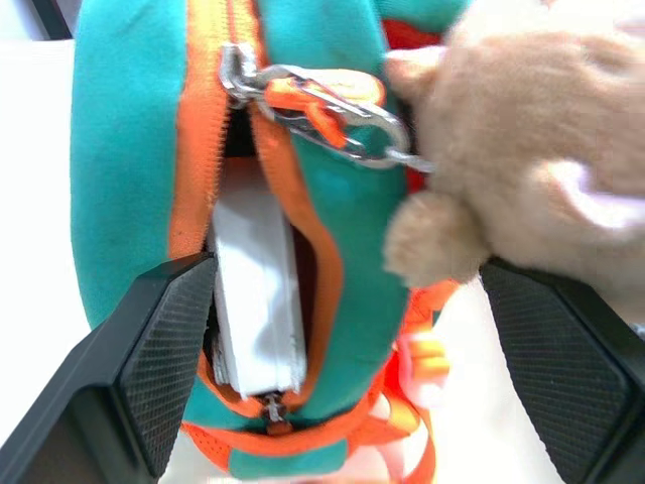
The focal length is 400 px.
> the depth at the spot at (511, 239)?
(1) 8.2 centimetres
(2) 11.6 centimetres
(1)
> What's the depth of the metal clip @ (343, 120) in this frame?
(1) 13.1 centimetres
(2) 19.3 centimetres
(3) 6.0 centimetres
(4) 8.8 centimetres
(4)
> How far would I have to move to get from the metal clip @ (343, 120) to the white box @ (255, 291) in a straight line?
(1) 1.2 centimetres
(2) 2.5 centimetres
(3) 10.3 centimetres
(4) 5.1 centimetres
(4)
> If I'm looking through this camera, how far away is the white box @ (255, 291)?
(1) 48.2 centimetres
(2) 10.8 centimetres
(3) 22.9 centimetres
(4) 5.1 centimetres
(2)
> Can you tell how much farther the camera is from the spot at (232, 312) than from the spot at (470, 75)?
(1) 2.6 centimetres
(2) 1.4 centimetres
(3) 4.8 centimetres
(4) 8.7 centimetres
(1)
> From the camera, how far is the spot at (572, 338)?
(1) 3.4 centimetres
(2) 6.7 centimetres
(2)
